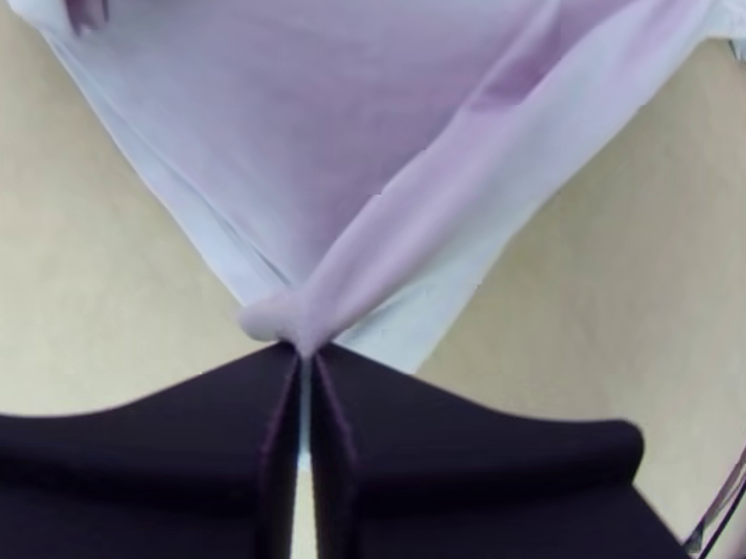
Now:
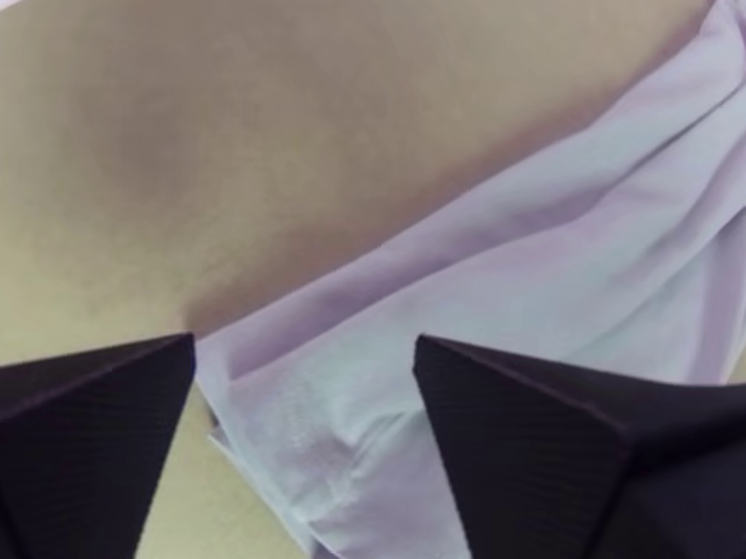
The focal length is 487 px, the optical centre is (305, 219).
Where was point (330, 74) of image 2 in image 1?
out of view
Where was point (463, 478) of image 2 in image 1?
on the gripper
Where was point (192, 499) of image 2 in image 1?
out of view
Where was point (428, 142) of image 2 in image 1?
out of view
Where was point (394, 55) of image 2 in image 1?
out of view
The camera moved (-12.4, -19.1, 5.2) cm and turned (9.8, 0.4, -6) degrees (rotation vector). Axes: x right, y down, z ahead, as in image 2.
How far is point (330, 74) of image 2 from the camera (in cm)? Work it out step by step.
Same point in image 1: out of view, so can't triangulate
Estimated depth ≈ 18.9 cm
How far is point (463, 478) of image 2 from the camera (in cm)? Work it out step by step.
Same point in image 1: it moves with the camera, so can't triangulate
Estimated depth ≈ 8.0 cm
